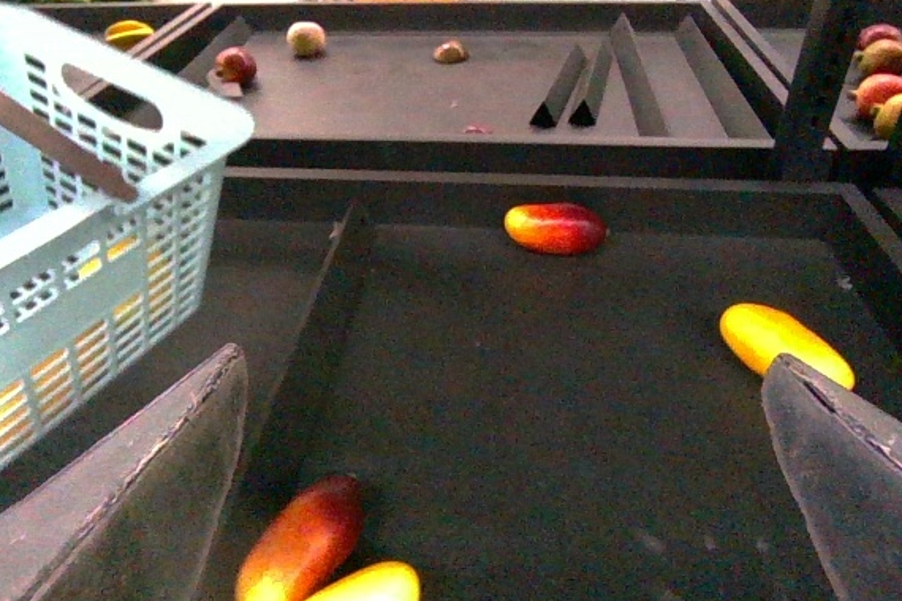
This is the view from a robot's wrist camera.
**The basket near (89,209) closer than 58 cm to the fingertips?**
yes

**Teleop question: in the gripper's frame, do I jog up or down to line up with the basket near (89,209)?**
down

